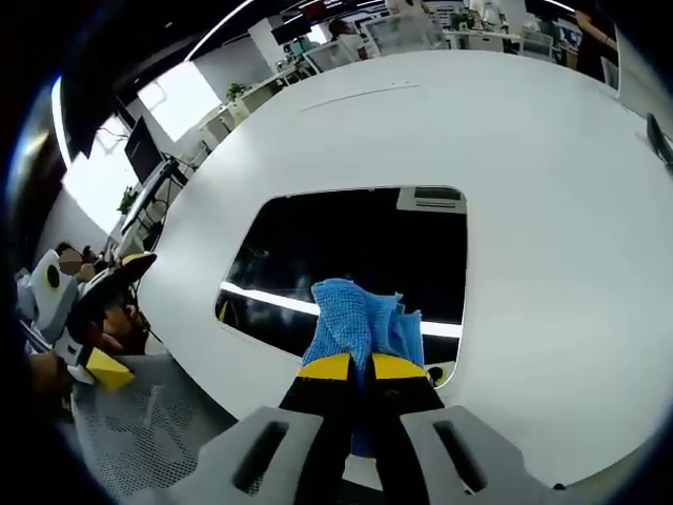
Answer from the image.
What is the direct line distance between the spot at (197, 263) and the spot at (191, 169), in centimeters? That's roughly 469.0 centimeters.
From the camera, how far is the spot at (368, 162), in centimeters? The spot at (368, 162) sits about 24.2 centimeters away.
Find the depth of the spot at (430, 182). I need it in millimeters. Roughly 192 millimeters from the viewpoint.
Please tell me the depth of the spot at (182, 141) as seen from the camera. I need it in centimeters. It's roughly 309.7 centimeters from the lens.
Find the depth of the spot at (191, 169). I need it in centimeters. I'd say 345.3 centimeters.
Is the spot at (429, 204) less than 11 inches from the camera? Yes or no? yes
